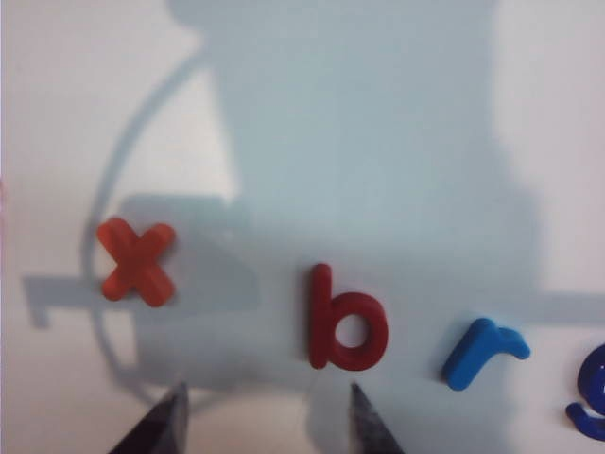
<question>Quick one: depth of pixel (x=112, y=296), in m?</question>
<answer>0.125 meters</answer>
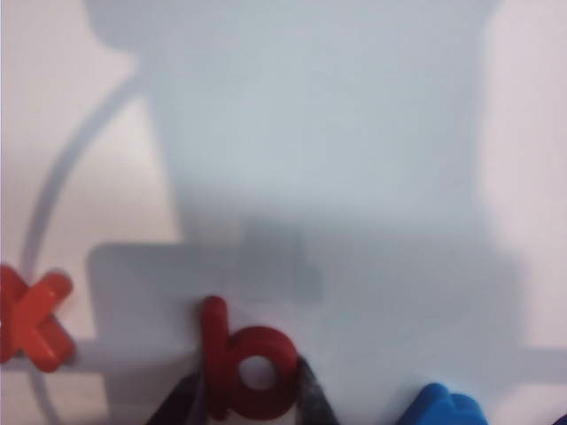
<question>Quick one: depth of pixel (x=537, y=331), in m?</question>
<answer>0.099 meters</answer>
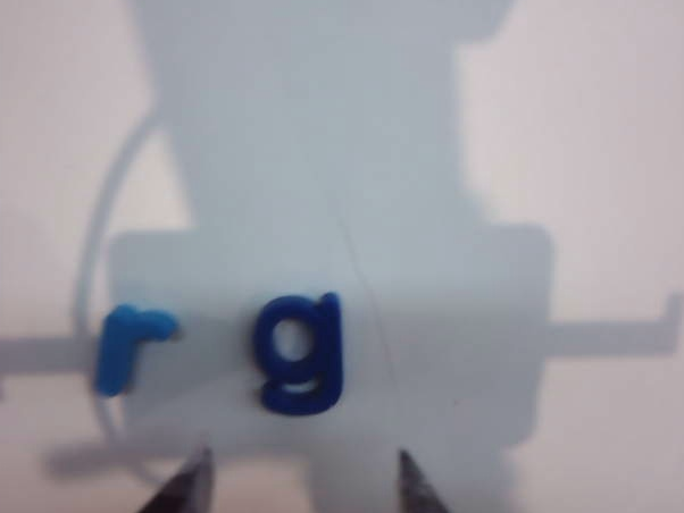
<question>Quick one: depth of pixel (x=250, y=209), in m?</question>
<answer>0.131 meters</answer>
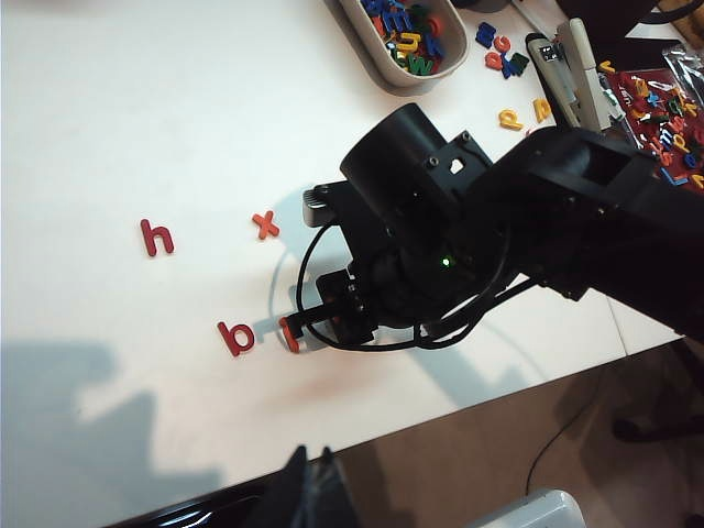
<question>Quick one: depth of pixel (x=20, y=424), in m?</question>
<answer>0.352 meters</answer>
